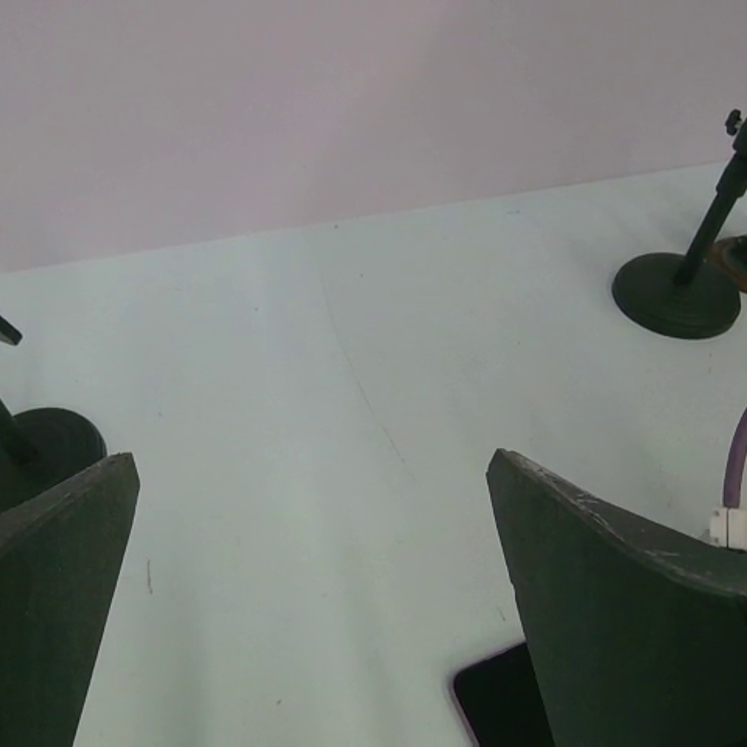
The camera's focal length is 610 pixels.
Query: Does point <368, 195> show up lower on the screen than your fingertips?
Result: no
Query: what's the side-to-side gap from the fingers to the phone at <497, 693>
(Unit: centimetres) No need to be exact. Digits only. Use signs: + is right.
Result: +11
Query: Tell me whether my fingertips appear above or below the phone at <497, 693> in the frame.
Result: above
